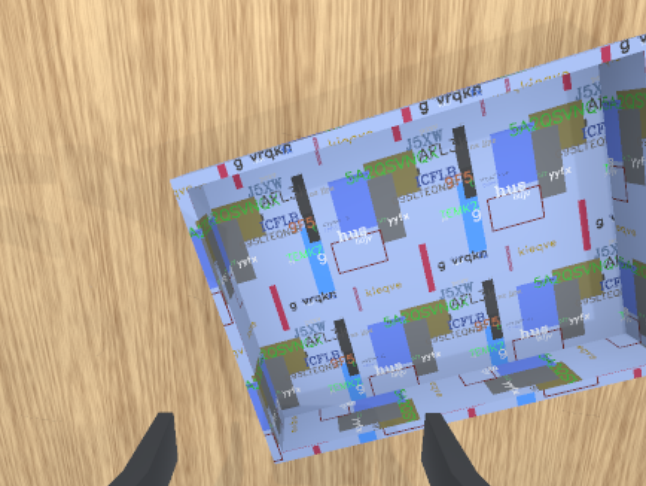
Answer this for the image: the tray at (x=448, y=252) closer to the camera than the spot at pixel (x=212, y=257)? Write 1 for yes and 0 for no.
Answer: 0
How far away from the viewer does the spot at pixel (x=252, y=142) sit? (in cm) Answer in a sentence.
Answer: In camera coordinates, the spot at pixel (x=252, y=142) has a depth of 20.9 cm.
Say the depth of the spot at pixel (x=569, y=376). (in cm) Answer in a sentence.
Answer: The camera sees the spot at pixel (x=569, y=376) at a depth of 22.2 cm.
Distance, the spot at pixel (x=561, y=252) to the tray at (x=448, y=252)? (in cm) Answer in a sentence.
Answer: A string stretched from the spot at pixel (x=561, y=252) to the tray at (x=448, y=252) would measure 5.8 cm.
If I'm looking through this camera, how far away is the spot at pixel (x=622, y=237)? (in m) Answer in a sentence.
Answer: From where the picture was taken, the spot at pixel (x=622, y=237) is about 0.223 m away.
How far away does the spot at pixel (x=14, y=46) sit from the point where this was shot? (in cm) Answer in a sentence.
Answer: The depth of the spot at pixel (x=14, y=46) is 19.2 cm.
